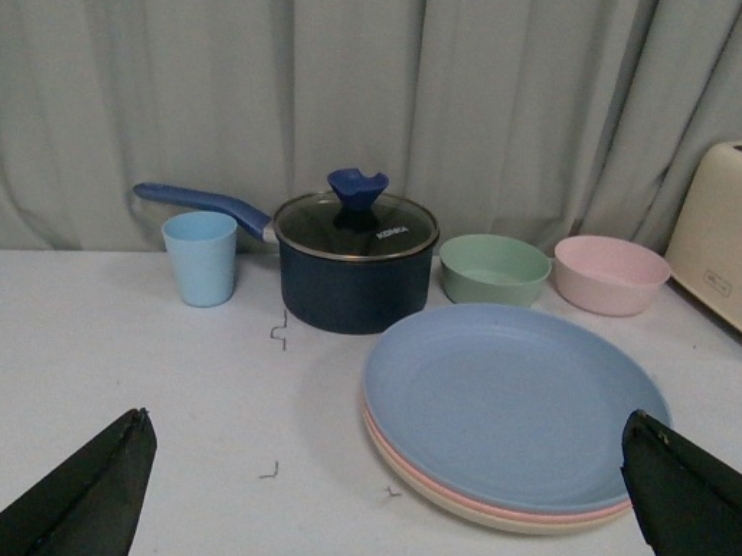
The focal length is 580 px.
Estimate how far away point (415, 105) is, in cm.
59.7
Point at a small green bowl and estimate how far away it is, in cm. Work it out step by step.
Pixel: (499, 270)
Endpoints: (441, 266), (549, 273)
Size in the image = sqrt((549 - 441)**2 + (273 - 266)**2) = 108 px
Physical size ~ 11.2 cm
Depth = focal length * physical size / size in the image = 580 * 11.2 / 108 = 60.1 cm
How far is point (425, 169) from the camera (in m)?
0.639
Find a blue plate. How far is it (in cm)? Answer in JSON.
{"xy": [507, 404], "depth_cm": 47.0}
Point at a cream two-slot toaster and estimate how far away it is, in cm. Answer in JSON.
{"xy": [725, 252], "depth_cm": 58.9}
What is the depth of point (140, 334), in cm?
56.7
